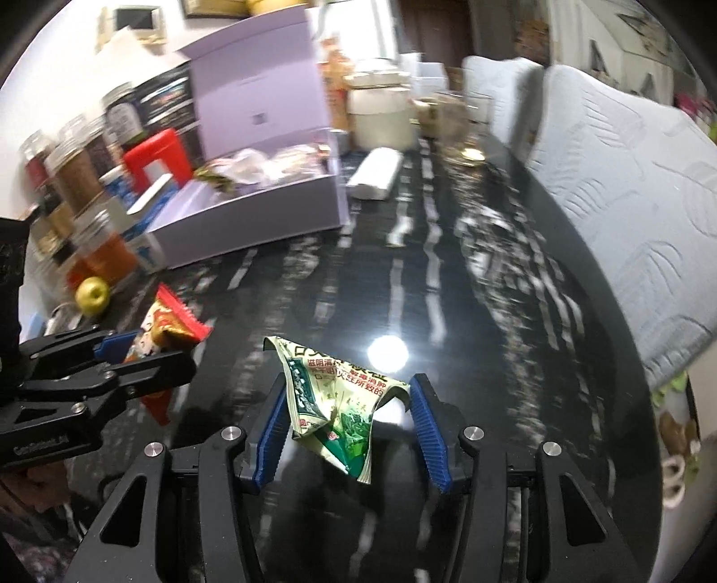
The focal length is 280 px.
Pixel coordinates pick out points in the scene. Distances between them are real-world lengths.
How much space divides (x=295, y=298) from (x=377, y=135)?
0.302m

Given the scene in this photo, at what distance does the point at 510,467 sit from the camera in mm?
63

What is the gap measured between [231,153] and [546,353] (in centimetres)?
50.1

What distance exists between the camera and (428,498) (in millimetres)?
115

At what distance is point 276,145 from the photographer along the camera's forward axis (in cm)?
38.6

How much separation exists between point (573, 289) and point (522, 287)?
0.054m

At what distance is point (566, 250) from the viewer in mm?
212

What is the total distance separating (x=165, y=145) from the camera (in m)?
0.287

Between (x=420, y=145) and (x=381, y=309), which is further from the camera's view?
(x=420, y=145)

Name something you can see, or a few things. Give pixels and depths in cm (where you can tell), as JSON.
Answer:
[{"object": "white roll", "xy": [373, 176], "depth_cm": 30.6}, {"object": "white pot", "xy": [381, 116], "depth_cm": 33.4}, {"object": "red box", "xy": [154, 157], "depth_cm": 28.0}, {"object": "red packet", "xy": [168, 322], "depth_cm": 12.2}, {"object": "glass", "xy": [460, 135]}, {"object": "yellow-green apple", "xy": [92, 293]}]

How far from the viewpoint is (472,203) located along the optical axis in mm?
276

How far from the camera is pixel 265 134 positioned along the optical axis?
0.372 metres

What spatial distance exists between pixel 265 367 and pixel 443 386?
4.65 inches

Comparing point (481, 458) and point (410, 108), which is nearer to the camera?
point (481, 458)

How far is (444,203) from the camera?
281 millimetres

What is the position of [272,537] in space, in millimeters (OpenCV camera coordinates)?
(-45, 128, 108)

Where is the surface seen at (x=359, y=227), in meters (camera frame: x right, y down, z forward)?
(0.007, -0.079, 0.270)

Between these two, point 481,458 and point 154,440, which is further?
point 154,440
